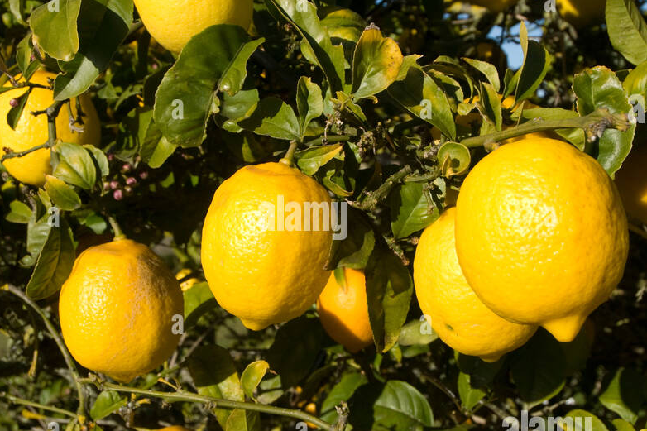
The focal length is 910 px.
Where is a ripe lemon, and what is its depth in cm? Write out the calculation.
Pixel: (542, 235)
Endpoints: (520, 141), (567, 341)
Size in pixels = √((567 − 520)² + (341 − 141)²) = 205 px
Actual size ≈ 8.2 cm
Depth = focal length × actual size / size in pixels = 910 × 8.2 / 205 = 36.4 cm
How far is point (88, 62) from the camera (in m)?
0.449
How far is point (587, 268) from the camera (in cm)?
36.0
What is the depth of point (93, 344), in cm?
47.1
